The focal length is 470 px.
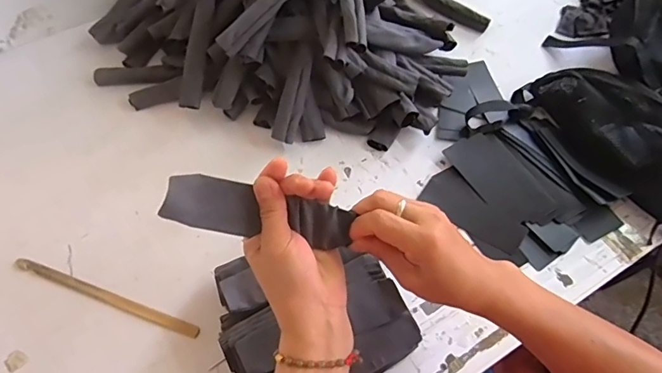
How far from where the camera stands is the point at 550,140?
70.4cm

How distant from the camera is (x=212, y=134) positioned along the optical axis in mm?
728

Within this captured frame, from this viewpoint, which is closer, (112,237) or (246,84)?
(112,237)

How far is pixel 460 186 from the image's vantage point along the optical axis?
0.68 m

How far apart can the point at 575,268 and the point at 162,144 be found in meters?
0.62

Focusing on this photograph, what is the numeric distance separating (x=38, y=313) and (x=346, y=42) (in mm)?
531

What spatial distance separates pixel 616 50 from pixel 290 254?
70.6 cm

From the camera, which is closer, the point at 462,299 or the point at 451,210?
the point at 462,299

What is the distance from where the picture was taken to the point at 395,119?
2.345 ft

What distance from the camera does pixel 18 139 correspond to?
74.8 centimetres

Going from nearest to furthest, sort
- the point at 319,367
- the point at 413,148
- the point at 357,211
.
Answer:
the point at 319,367 < the point at 357,211 < the point at 413,148

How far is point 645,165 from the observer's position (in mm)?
640

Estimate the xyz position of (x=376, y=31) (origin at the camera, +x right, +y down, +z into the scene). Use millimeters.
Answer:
(71, -243, 731)

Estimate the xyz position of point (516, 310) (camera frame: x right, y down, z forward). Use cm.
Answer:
(15.1, 10.1, 37.9)

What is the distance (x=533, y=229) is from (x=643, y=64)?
1.120 feet

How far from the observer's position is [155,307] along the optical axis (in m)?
0.60

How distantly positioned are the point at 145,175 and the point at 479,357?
1.718 ft

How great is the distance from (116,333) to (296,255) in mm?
351

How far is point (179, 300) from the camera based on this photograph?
604 millimetres

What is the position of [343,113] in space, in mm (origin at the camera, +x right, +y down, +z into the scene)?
(19, -114, 729)

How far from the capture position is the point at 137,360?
0.56 m

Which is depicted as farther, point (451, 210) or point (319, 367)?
point (451, 210)

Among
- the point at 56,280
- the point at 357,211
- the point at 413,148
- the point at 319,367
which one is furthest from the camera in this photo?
the point at 413,148
